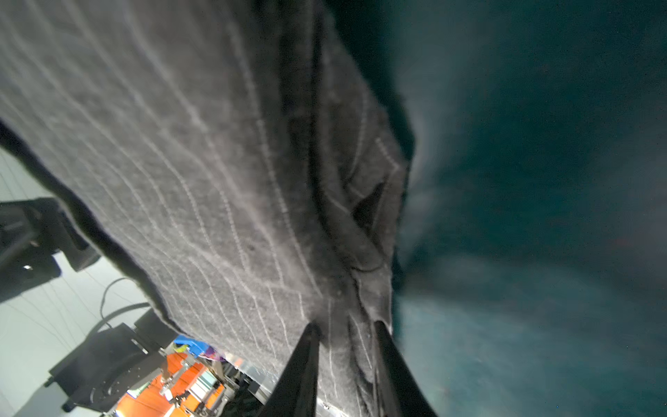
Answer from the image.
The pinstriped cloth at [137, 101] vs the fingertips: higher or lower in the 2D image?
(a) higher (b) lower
a
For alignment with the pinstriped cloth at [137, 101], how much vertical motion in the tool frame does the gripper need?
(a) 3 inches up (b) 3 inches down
a
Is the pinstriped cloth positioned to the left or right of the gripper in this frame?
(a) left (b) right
a
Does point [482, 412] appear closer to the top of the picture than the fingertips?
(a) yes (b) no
b
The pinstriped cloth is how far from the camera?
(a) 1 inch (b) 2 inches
b
